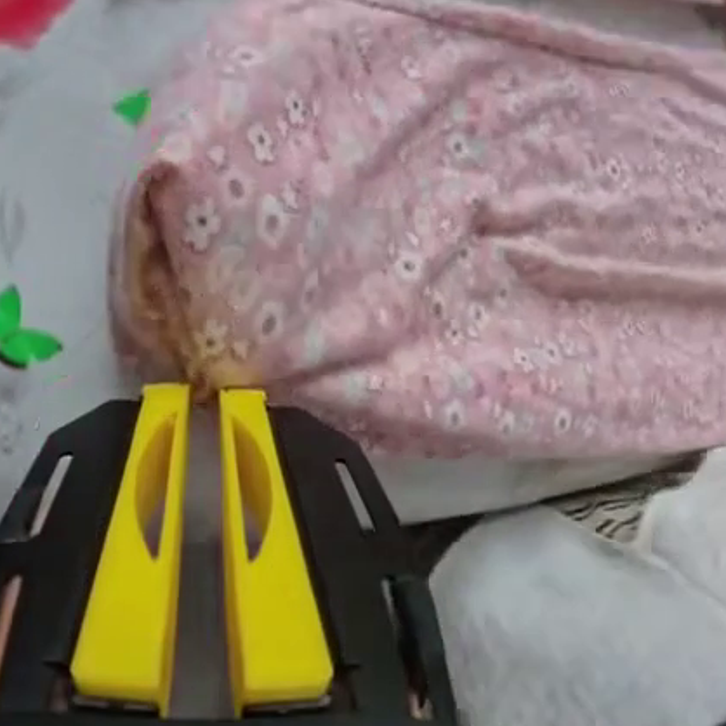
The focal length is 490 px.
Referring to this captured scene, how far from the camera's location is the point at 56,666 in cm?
5.0

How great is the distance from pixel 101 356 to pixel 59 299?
1.24 inches

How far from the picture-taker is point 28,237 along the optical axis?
0.172 m

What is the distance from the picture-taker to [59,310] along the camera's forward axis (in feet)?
0.586

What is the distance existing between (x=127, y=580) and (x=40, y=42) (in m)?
0.236

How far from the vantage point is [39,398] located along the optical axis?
0.581 feet

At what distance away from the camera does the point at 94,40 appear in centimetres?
17.3

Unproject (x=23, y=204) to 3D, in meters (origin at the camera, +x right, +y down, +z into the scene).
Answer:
(-0.142, -0.073, 0.170)

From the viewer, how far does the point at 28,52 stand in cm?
16.2

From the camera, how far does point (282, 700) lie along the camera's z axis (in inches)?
2.31

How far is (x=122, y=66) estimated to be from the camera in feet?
0.589

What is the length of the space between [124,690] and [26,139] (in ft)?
0.719

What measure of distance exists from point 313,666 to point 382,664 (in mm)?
10

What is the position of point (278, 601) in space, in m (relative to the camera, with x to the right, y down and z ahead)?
(-0.012, 0.037, 0.070)

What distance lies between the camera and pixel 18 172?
16.8 centimetres

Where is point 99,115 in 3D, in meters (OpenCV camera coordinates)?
(-0.109, -0.113, 0.178)
